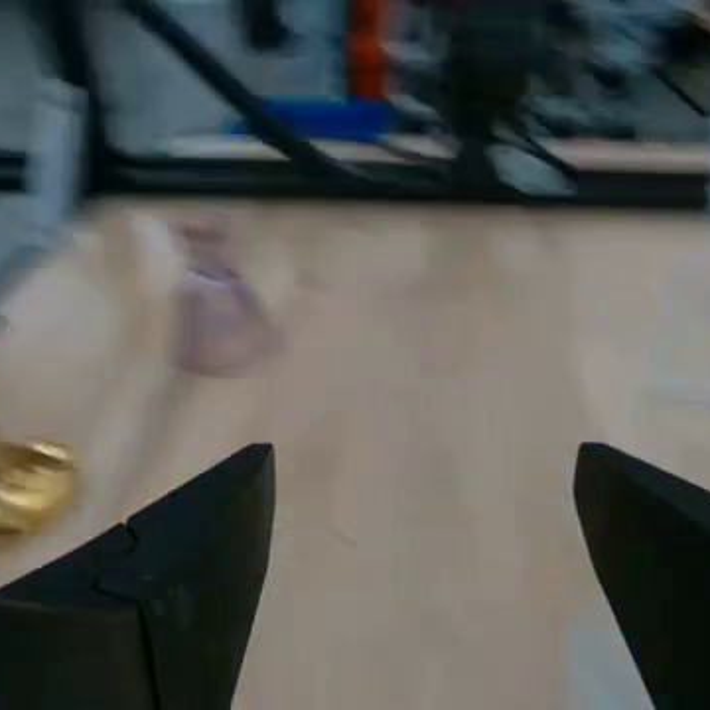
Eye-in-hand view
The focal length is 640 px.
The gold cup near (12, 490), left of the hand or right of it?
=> Left
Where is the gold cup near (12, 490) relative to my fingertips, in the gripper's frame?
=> 18.3 cm to the left, 11.6 cm down and 17.5 cm forward
